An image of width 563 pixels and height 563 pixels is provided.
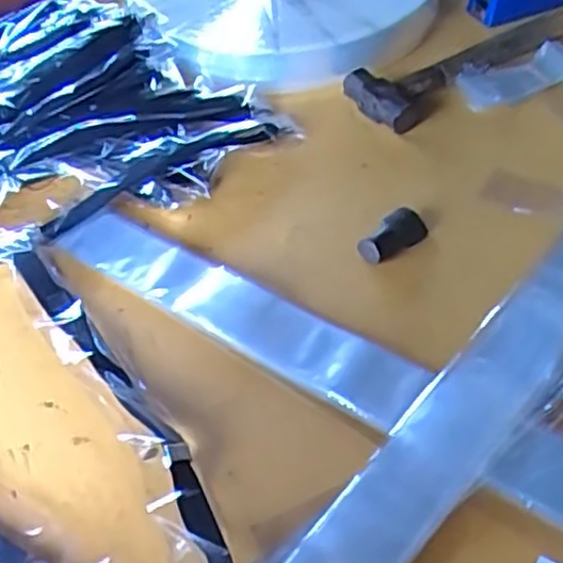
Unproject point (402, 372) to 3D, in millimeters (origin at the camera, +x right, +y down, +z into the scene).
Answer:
(107, 80, 659)

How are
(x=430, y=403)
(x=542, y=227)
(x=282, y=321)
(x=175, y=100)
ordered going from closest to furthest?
(x=430, y=403)
(x=282, y=321)
(x=542, y=227)
(x=175, y=100)

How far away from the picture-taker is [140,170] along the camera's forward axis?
2.665ft

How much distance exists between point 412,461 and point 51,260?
42.1 cm

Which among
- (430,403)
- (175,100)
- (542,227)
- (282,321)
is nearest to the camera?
(430,403)

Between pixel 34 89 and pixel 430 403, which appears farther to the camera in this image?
pixel 34 89

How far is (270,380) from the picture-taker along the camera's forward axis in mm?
655

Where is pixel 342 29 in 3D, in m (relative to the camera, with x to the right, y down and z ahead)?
(0.078, -0.318, 0.911)

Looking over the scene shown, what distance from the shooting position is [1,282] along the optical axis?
2.422 ft

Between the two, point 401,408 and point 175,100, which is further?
point 175,100

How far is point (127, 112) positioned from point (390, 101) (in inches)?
12.26

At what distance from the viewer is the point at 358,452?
607mm

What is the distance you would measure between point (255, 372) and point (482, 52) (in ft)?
1.752

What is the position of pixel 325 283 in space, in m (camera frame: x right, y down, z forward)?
(0.044, 0.001, 0.727)

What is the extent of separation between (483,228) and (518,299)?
0.124 m

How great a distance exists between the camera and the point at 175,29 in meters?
0.902

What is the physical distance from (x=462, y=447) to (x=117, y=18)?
2.147ft

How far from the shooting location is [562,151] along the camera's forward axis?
0.843 metres

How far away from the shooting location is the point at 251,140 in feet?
2.812

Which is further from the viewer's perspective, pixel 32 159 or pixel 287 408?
pixel 32 159

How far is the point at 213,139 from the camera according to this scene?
835 millimetres

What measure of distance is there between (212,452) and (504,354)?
0.875ft

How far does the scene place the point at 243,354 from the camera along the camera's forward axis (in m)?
0.679
